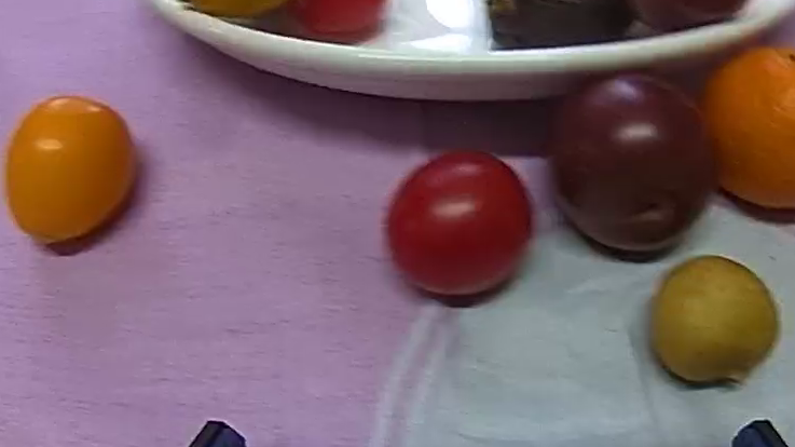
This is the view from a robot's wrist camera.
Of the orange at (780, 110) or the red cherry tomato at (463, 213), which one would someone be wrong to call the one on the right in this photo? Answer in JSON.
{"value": "the red cherry tomato"}
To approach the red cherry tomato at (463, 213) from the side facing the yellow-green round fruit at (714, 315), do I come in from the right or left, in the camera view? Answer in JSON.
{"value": "right"}
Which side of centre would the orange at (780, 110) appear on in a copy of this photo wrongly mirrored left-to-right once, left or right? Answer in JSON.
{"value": "left"}
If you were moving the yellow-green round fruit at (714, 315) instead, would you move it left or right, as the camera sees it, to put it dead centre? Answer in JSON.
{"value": "left"}
